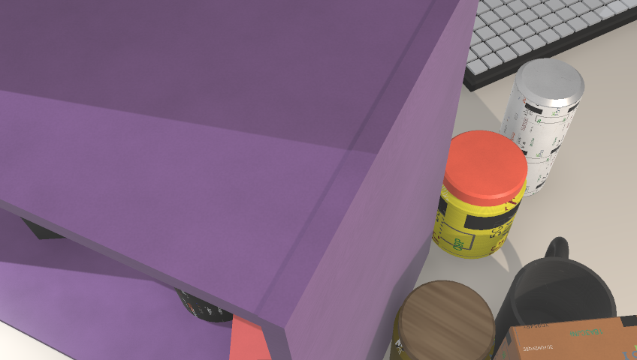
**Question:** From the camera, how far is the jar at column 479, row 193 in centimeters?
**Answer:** Around 47.7cm.

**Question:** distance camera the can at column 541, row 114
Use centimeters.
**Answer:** It's about 49.2cm away.

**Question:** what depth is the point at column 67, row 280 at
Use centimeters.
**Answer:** Looks like 55.3cm.

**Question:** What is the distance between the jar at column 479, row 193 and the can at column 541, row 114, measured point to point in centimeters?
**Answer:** Best guess: 8.3cm.

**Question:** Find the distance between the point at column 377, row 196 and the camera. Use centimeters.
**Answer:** Looks like 26.2cm.

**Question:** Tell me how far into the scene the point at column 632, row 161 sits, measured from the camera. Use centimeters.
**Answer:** Estimated at 60.8cm.

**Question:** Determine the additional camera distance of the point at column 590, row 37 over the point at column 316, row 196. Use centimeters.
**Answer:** The point at column 590, row 37 is farther by 47.1cm.

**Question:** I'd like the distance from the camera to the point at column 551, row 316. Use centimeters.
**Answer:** Somewhere near 51.8cm.

